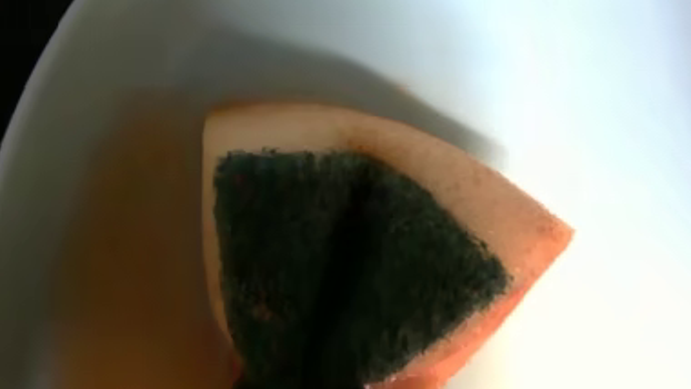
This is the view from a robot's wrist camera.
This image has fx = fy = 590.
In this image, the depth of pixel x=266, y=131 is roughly 9 cm.
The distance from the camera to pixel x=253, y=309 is 8 cm.
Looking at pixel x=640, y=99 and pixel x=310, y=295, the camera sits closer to pixel x=310, y=295.
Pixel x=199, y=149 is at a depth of 9 cm.
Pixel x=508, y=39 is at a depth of 10 cm.
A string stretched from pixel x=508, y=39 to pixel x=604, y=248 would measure 4 cm.
